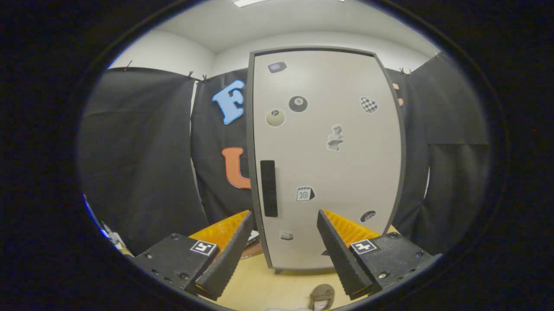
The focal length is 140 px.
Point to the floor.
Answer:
(260, 285)

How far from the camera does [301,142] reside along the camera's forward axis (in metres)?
0.31

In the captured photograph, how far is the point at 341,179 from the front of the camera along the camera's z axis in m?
0.30

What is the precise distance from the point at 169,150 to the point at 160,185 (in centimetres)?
30.4

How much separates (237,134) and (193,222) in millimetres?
918

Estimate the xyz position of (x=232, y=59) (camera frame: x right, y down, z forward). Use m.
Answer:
(-0.597, -1.433, 1.226)

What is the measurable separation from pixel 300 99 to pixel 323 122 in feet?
0.27

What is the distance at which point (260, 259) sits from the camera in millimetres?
498

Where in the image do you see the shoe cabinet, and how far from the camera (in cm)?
(328,160), 30.1 cm

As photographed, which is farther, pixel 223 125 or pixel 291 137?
pixel 223 125

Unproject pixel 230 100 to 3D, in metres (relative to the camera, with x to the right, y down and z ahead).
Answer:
(-0.376, -0.518, 0.917)

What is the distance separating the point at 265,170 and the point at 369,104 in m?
0.31

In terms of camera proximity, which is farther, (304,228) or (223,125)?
(223,125)

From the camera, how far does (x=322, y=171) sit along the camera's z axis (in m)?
0.31

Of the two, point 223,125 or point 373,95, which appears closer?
point 373,95

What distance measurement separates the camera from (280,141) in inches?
12.45

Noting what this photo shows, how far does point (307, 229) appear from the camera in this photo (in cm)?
33.5

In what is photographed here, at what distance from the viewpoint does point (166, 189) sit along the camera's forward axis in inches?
30.19

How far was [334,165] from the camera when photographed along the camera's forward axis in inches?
11.84
